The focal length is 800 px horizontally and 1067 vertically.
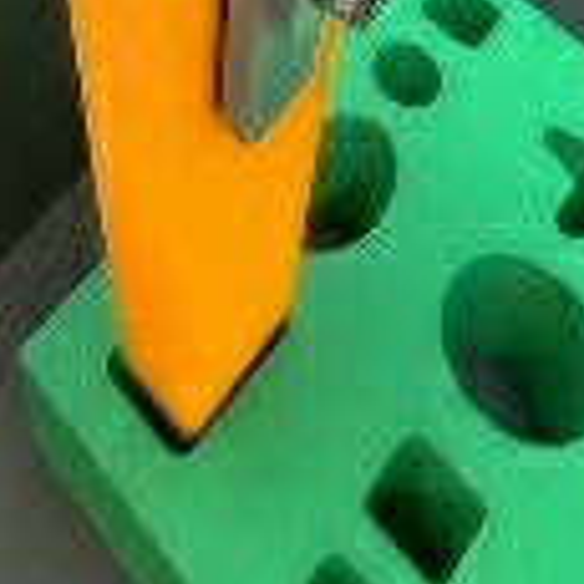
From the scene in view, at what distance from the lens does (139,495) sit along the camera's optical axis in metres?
0.229

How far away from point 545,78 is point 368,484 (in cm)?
15.3

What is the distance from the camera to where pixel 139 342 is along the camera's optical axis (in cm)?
21.3

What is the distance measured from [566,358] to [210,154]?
0.614ft

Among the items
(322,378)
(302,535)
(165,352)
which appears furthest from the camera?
(322,378)

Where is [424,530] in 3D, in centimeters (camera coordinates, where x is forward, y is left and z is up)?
(27.4, -4.1, -5.7)

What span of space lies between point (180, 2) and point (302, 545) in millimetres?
148

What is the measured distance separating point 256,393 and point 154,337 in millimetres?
62

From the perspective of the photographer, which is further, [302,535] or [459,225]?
[459,225]

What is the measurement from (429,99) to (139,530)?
0.577 ft

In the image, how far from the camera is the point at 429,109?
0.310m

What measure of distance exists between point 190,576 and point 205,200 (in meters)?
0.099

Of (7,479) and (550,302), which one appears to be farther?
(550,302)

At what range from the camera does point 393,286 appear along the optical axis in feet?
0.900

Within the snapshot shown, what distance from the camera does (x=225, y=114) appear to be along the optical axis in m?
0.135

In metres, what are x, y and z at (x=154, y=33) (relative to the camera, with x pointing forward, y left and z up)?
(0.119, 0.021, 0.030)

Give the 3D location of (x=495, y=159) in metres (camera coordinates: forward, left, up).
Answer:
(0.305, -0.072, 0.037)

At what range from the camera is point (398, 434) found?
25.3 centimetres

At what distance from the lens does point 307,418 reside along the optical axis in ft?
0.817

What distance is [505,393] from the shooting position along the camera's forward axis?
1.050 feet

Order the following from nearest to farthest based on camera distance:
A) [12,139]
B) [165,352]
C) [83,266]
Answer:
1. [165,352]
2. [12,139]
3. [83,266]

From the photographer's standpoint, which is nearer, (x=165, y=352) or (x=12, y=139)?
(x=165, y=352)

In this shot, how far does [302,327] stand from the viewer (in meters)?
0.261
